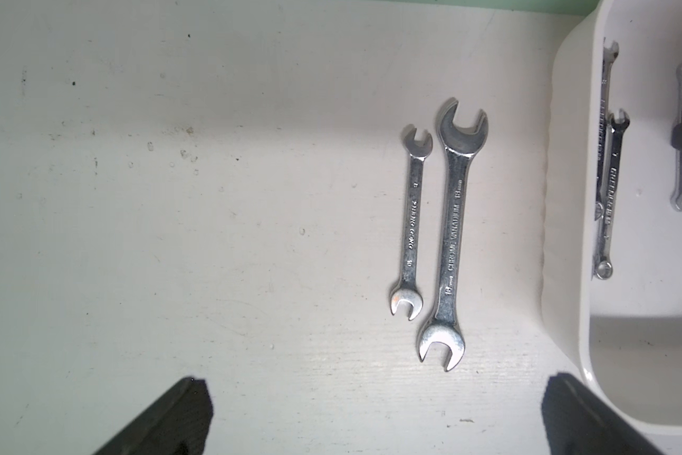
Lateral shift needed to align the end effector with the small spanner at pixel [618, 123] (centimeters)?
17.0 cm right
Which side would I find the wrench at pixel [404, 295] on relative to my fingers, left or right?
Right
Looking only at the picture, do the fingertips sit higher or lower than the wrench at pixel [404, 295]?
Lower
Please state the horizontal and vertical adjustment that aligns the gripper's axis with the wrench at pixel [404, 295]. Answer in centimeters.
1.6 cm right / 8.3 cm down
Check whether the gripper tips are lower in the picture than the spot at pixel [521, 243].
Yes
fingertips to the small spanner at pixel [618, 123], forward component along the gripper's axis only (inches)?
7.2 in
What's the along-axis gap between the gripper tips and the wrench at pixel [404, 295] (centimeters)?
12.7 cm
